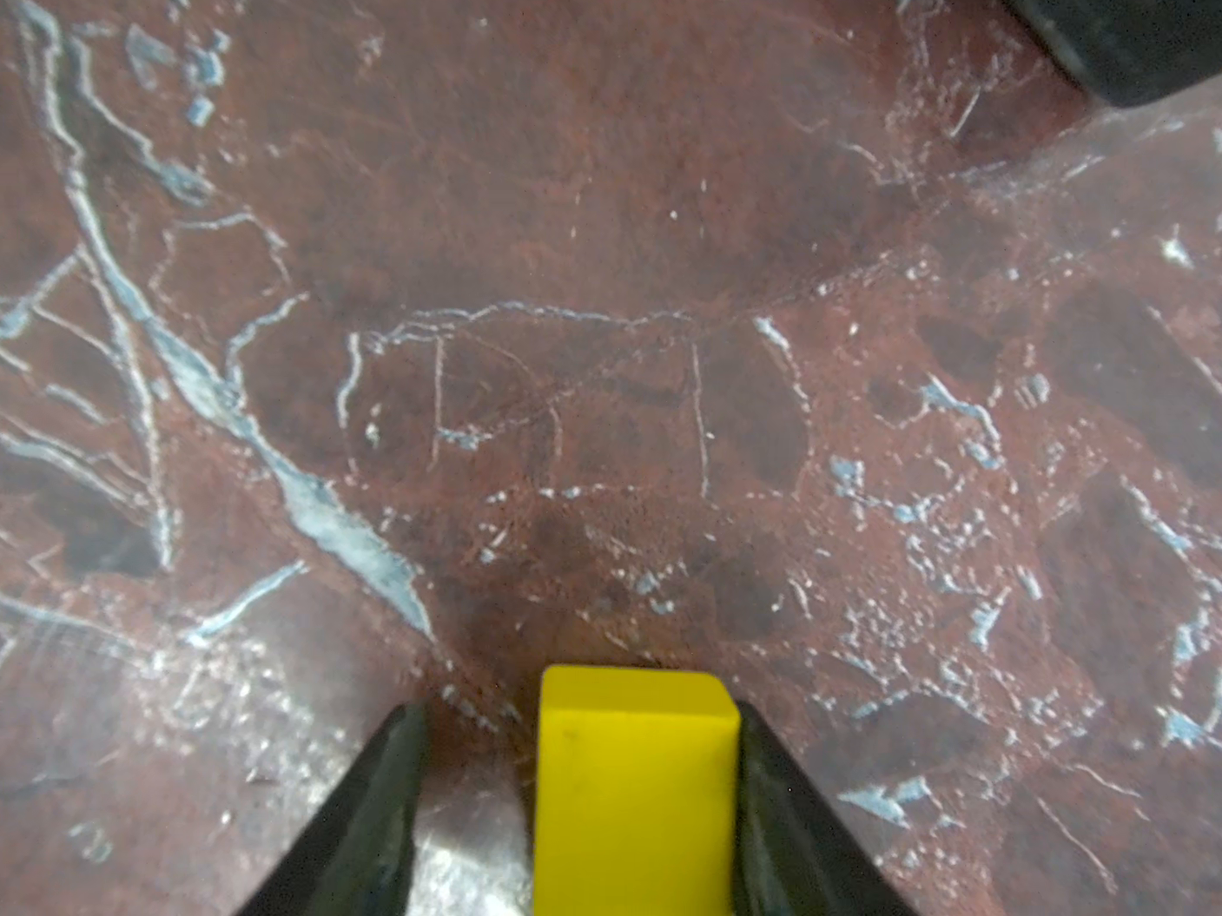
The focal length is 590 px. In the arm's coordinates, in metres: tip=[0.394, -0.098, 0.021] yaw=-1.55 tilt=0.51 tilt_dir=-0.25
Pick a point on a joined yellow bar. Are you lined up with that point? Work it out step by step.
Joined yellow bar: pixel (638, 733)
Where the gripper would land: (572, 728)
Error right in the picture ~ 0.008 m
Error up in the picture ~ 0.006 m
Picture right, in the arm's axes = (cos(yaw), sin(yaw)) = (cos(-1.55), sin(-1.55)) = (0.021, -1.000)
Picture up, in the arm's axes = (-sin(yaw), cos(yaw)) = (1.000, 0.021)
Move = error right * picture right + error up * picture up = 0.008 * (0.021, -1.000) + 0.006 * (1.000, 0.021) = (0.006, -0.008) m
New position = tip + move = (0.394, -0.098) + (0.006, -0.008) = (0.400, -0.106) m
Length of the move = sqrt(0.006**2 + (-0.008)**2) = 0.010 m
Lined up (within 0.02 m)? 0.010 < 0.02, so yes
